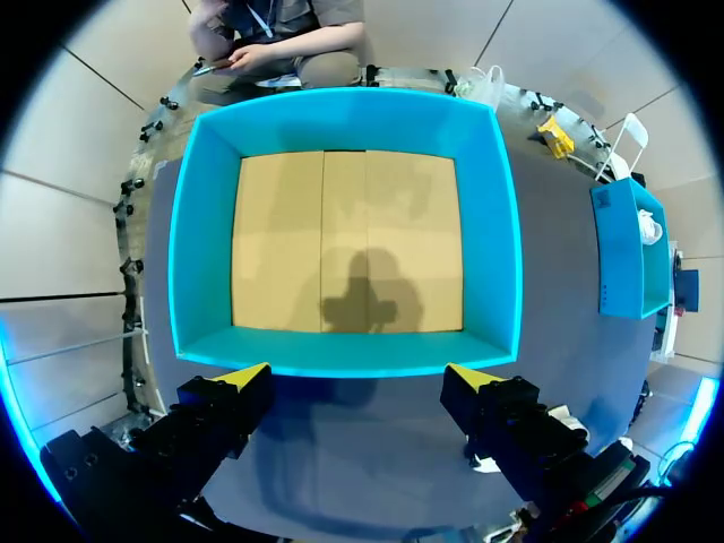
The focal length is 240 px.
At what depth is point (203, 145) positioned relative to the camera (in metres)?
0.227

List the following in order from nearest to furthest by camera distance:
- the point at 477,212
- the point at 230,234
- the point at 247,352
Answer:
the point at 247,352, the point at 477,212, the point at 230,234

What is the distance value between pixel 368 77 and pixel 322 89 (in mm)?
1314

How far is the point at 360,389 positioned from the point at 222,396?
31.0 centimetres

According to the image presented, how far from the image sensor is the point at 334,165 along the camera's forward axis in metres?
0.337

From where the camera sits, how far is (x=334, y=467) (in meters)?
0.341

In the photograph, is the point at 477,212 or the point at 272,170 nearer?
the point at 477,212

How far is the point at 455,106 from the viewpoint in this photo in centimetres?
21.4

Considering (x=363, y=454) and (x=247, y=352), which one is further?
(x=363, y=454)

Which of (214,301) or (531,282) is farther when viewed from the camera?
(531,282)

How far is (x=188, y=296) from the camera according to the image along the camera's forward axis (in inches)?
9.01

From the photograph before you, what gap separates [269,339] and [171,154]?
1.718m

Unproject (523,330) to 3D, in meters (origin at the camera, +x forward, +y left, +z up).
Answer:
(0.346, -0.290, -0.096)

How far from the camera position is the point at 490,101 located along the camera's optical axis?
39.39 inches

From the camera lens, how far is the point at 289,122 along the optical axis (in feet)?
0.847

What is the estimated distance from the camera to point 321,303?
0.336 metres

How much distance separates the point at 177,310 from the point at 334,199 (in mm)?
258

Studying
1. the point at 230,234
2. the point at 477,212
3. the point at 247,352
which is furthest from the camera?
the point at 230,234

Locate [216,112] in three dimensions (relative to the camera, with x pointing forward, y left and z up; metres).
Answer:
(0.206, 0.179, 0.206)

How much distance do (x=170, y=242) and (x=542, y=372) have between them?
2.084 feet

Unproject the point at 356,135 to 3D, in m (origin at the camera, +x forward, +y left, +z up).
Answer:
(0.297, 0.004, 0.201)

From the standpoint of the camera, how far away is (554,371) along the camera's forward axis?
0.346 metres

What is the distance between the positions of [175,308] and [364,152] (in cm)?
33.7
